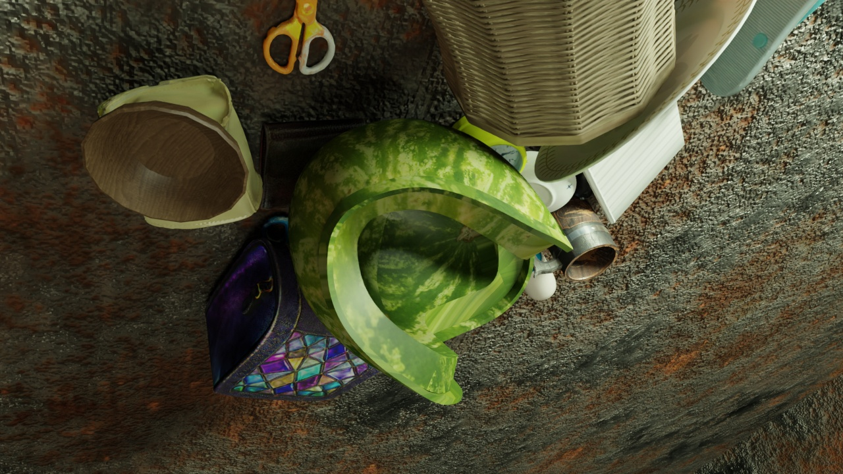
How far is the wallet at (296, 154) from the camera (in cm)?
61.7
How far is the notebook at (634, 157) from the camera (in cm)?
72.1
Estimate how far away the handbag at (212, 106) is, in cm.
53.2
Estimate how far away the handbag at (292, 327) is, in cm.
72.3
